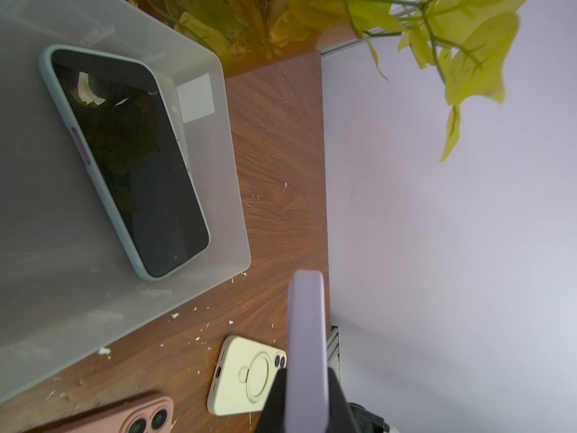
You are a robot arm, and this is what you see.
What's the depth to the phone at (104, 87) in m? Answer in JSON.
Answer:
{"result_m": 0.166}
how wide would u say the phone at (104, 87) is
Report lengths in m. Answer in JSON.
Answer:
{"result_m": 0.076}
